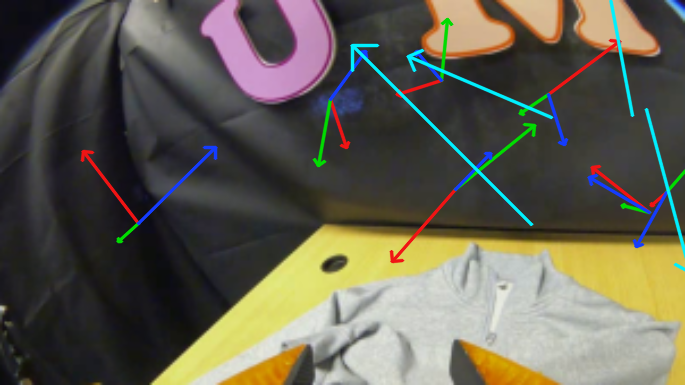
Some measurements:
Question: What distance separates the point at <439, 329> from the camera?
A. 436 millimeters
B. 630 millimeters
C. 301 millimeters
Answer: C

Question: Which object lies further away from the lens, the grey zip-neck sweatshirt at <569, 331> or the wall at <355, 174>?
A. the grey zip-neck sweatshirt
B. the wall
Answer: B

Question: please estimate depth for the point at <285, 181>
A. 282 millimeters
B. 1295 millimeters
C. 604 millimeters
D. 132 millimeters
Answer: C

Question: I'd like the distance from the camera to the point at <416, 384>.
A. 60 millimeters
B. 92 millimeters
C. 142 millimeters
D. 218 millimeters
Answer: D

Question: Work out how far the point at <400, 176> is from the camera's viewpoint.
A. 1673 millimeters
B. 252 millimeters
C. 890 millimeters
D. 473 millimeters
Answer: D

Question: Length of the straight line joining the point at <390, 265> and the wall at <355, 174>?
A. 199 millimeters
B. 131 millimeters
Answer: A

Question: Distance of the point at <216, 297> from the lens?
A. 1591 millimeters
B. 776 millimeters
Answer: B

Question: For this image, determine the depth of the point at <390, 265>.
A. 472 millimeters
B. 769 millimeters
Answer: A

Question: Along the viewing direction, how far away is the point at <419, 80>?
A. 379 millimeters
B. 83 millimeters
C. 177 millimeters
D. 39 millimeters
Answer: A

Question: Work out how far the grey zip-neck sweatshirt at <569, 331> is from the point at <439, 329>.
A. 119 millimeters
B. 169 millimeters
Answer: B

